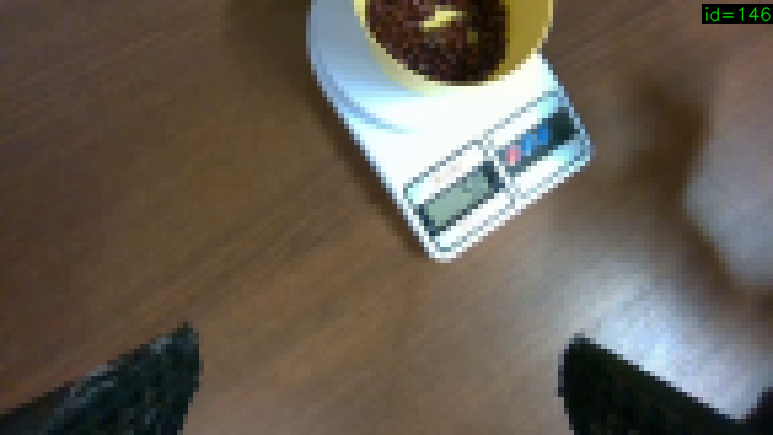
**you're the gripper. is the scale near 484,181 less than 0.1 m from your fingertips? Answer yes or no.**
No.

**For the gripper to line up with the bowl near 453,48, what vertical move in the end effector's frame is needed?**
Up 0.059 m.

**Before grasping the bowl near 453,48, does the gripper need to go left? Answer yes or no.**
No.

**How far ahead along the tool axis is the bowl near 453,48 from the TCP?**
0.208 m.

